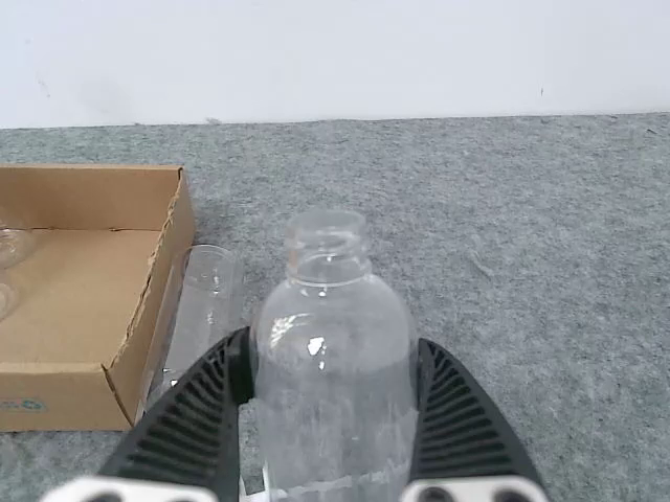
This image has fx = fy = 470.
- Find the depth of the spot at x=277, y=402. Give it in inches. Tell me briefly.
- 4.9 in from the camera.
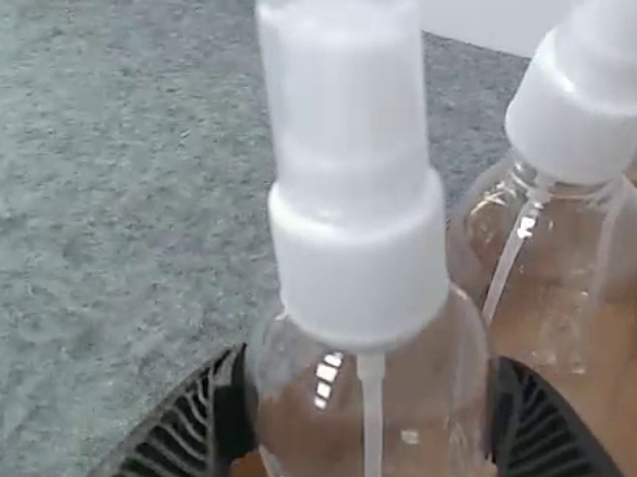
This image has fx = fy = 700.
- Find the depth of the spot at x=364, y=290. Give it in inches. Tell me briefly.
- 3.8 in from the camera.
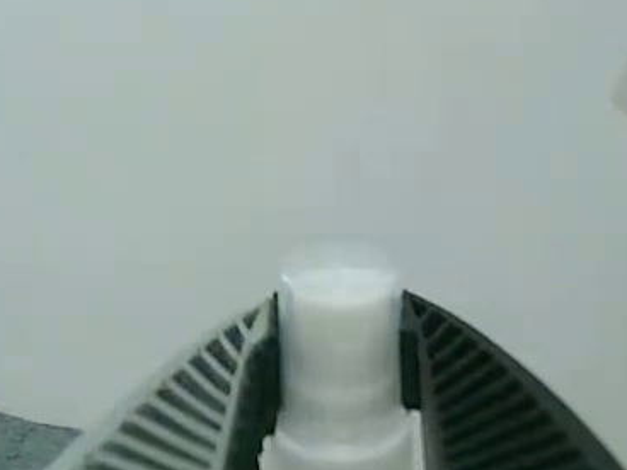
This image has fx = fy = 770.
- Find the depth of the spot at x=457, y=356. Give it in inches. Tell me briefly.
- 4.3 in from the camera.
